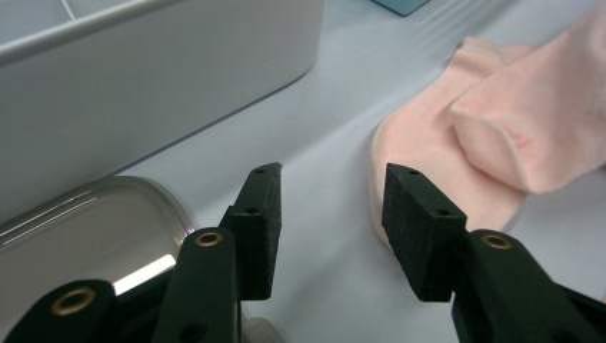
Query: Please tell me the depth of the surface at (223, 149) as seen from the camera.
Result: 169 mm
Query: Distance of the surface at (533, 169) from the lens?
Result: 158 mm
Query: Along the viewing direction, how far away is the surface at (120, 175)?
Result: 157 mm
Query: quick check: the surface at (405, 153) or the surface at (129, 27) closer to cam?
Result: the surface at (129, 27)
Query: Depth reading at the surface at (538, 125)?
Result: 168 mm
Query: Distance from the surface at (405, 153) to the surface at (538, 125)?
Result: 74 mm
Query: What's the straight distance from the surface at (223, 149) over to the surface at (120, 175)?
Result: 53 mm
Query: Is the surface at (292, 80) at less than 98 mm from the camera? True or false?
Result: false
